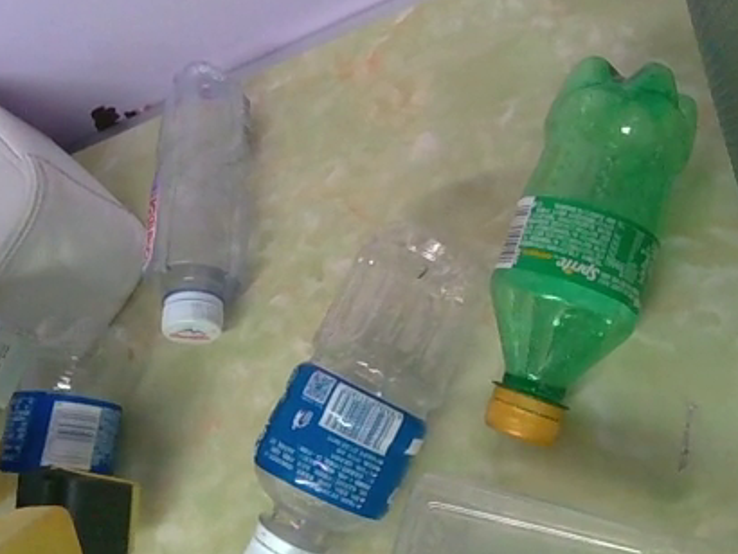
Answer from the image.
(1) The blue label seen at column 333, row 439 stays where it is. Does the white-capped bottle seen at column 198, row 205 need to be moved left or right to reach it? Format: JSON
Solution: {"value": "right"}
(2) Looking from the blue label in the image, is the white-capped bottle up or down? Format: JSON
Solution: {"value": "up"}
(3) Versus the white-capped bottle, is the blue label closer or farther in camera depth? Format: JSON
Solution: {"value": "closer"}
(4) Robot gripper fingers open to 12 cm: is the blue label too wide to fit between them? Format: JSON
Solution: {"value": false}
(5) if the fingers only open to 8.1 cm, is the white-capped bottle narrow enough for them? Format: JSON
Solution: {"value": true}
